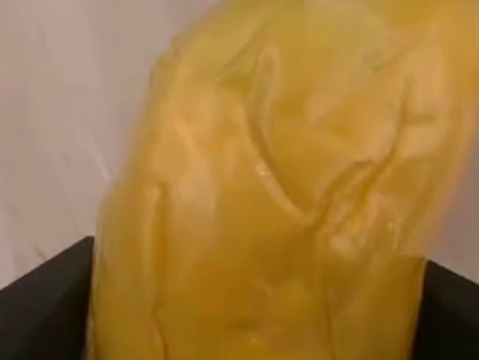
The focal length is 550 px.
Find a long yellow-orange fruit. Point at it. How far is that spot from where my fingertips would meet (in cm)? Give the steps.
Where the fingertips would meet: at (245, 257), depth: about 10.9 cm
Long yellow-orange fruit: at (321, 86), depth: about 7.3 cm
Forward = object depth - fingertip depth = 7.3 - 10.9 = -3.6 cm
Right of the fingertips: about 0.7 cm
Down from the fingertips: about -2.9 cm
Distance = sqrt(forward^2 + right^2 + down^2) = sqrt((-3.6)^2 + 0.7^2 + (-2.9)^2) = 4.7 cm
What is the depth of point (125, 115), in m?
0.193
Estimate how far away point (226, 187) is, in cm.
7.2
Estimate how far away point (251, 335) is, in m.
0.073
